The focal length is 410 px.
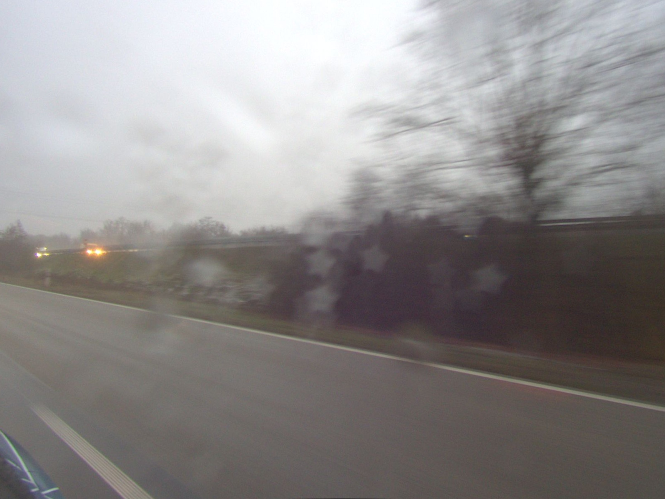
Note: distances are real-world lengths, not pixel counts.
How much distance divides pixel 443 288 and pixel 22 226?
91654 millimetres

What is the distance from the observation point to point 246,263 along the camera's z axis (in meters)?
29.3

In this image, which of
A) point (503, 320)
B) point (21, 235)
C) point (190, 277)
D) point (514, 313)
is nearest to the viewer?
point (503, 320)

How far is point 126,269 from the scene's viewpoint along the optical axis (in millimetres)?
41350

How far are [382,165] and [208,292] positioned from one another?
51.7 feet

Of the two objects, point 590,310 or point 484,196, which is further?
point 484,196

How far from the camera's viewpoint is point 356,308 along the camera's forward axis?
40.2 feet

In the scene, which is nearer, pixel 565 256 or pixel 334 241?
pixel 565 256

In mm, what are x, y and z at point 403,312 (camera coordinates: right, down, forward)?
(1977, 1667, 11344)

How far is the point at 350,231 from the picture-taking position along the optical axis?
13.5m

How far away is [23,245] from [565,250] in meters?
77.9

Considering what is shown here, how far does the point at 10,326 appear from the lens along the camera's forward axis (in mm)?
9585

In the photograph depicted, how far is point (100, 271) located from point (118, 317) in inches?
1546

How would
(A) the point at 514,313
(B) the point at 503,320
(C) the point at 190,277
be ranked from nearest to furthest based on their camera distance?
(B) the point at 503,320 < (A) the point at 514,313 < (C) the point at 190,277

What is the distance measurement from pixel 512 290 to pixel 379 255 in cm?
400

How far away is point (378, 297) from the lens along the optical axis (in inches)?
481

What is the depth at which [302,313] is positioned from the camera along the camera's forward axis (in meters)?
14.0

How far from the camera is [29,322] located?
10.3 meters

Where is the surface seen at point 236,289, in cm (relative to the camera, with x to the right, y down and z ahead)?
(-603, 246, 2647)

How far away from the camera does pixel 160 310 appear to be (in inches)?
497

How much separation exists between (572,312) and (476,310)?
2.31 metres

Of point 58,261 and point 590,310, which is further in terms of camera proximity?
point 58,261

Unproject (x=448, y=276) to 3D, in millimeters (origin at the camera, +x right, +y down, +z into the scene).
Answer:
(3080, 688, 10881)
